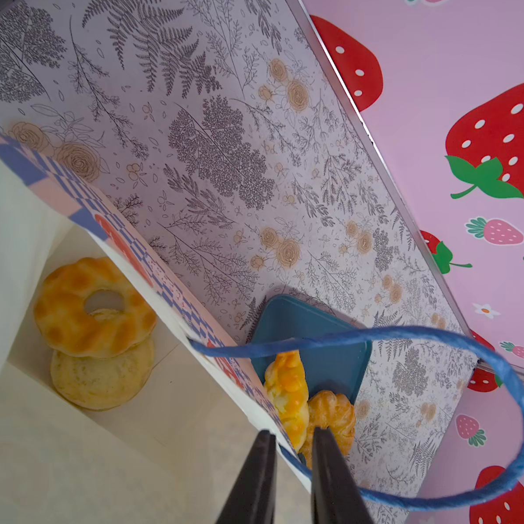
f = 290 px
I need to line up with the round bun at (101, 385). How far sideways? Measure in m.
0.189 m left.
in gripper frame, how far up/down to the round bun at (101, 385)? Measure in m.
0.129 m down.
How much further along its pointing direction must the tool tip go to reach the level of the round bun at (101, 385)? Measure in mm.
144 mm.
